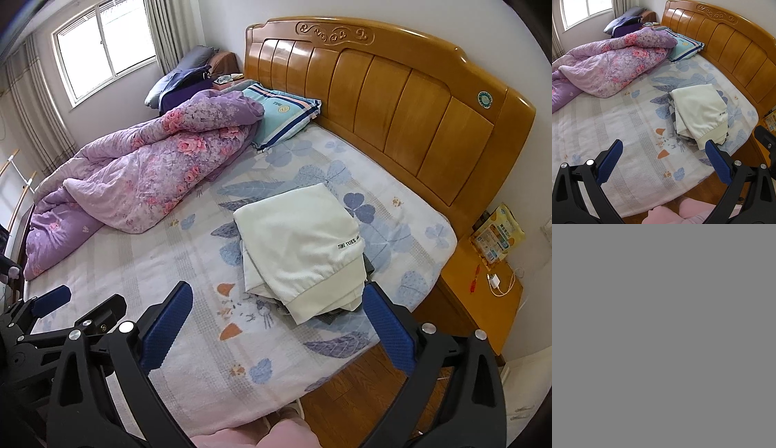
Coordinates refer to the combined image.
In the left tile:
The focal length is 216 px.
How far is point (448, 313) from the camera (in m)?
0.586
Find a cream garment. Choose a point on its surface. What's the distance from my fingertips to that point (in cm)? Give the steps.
Where the fingertips would meet: at (278, 286), depth ≈ 12.9 cm
Cream garment: at (296, 244), depth ≈ 52.7 cm
Forward = object depth - fingertip depth = 52.7 - 12.9 = 39.8 cm
Right of the fingertips ≈ 4.8 cm
Down from the fingertips ≈ 0.9 cm
Total distance = √(forward² + right² + down²) = √(39.8² + 4.8² + 0.9²) = 40.1 cm
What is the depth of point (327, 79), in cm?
83.9
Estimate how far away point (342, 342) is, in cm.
49.3
